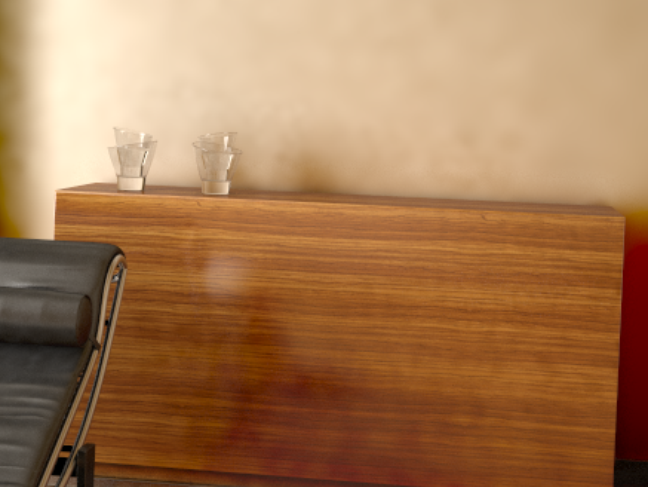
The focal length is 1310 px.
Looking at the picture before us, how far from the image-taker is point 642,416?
13.8 ft

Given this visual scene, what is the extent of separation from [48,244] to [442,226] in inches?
44.3

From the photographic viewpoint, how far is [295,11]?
13.8 feet

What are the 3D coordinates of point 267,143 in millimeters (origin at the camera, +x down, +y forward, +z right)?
(-328, 4268, -184)

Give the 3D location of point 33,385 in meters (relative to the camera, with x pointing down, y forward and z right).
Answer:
(0.33, 3.14, -0.69)

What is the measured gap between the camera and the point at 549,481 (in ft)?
12.5

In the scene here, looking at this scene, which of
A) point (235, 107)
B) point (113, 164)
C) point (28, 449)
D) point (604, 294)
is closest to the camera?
point (28, 449)

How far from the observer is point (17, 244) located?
135 inches

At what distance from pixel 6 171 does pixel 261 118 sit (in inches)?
35.0

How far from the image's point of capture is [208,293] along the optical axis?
12.8ft

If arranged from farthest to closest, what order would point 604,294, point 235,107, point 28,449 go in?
point 235,107 → point 604,294 → point 28,449

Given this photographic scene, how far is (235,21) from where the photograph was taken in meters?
4.24

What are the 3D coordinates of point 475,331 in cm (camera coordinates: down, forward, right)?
(25, 380, 43)

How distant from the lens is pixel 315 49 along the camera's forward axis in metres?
4.22

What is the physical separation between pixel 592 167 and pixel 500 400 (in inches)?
33.0

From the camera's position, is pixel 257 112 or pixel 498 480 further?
pixel 257 112

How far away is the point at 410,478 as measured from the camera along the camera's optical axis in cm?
387

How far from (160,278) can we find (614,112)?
4.95 ft

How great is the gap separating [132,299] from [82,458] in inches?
33.0

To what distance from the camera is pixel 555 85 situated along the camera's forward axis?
163 inches

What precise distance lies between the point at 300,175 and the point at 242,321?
0.61m

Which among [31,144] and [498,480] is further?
[31,144]

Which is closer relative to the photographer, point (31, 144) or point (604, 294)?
point (604, 294)
